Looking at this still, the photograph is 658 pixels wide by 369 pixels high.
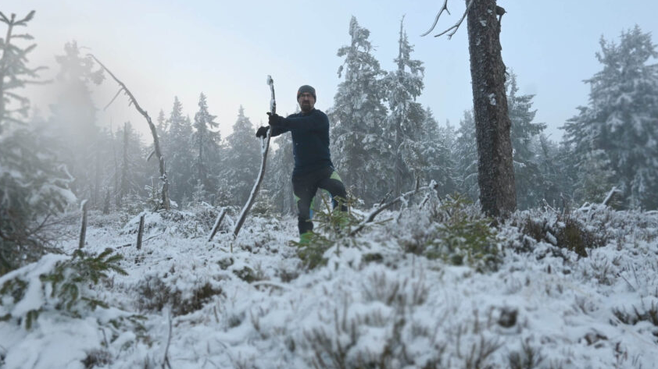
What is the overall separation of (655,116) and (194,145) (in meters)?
43.6

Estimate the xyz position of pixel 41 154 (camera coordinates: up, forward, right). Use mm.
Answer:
(232, 2691, -2248)

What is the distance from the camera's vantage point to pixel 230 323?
83.7 inches

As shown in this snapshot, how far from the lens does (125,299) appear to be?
294 cm

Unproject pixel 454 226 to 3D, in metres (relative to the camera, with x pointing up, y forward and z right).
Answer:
(-0.33, 2.74, 0.99)

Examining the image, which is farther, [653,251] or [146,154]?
[146,154]

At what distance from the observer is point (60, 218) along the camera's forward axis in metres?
2.90

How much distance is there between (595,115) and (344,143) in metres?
19.6

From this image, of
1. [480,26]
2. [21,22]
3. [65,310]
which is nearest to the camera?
[65,310]

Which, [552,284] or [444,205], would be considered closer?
[552,284]

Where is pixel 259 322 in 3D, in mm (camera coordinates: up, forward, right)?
(-767, 1918, -388)

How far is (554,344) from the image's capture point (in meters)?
1.73

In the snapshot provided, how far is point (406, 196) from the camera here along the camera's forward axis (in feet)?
13.5

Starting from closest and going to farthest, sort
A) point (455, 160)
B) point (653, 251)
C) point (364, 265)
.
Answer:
point (364, 265)
point (653, 251)
point (455, 160)

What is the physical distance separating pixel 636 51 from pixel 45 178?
36922mm

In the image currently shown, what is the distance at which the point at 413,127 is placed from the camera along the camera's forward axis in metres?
24.7

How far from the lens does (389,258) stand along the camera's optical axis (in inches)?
83.3

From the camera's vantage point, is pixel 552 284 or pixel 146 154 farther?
pixel 146 154

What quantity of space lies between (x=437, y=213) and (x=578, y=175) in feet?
115

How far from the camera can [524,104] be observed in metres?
33.4

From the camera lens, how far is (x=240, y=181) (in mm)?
39952

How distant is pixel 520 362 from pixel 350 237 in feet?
3.95

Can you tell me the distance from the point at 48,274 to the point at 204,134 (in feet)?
140
